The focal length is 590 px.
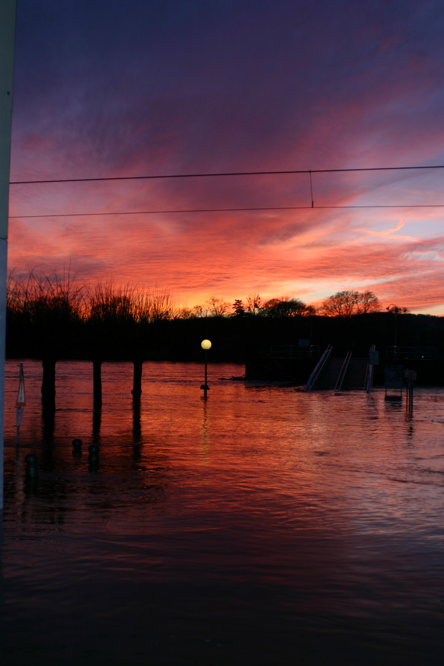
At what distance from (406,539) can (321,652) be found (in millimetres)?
3106

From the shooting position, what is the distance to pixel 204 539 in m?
6.74

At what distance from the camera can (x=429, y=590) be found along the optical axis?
17.2 feet

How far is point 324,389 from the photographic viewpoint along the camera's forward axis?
39044mm

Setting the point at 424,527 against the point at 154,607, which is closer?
the point at 154,607

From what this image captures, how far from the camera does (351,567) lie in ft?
19.1

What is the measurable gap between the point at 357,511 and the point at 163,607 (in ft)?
13.4

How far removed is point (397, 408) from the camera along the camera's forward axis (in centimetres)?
2575

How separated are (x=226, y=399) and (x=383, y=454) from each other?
63.6ft

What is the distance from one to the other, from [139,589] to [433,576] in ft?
9.04

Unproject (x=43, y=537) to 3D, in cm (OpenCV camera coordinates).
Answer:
(-201, 231, 666)

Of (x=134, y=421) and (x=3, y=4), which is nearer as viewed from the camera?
(x=3, y=4)

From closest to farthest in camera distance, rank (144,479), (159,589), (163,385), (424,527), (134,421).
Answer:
(159,589) → (424,527) → (144,479) → (134,421) → (163,385)

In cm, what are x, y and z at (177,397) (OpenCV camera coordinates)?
(-258, 376, 3421)

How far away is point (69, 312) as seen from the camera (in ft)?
83.4

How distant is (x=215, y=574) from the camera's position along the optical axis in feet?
18.2

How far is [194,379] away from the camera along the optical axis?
216 feet

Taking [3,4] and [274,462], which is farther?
[274,462]

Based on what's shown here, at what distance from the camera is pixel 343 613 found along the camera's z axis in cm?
472

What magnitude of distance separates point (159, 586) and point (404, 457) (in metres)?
8.85

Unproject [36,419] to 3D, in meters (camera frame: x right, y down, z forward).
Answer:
(-6.36, 2.98, 20.29)

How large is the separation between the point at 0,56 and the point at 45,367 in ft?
58.7

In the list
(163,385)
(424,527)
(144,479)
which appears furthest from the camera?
(163,385)
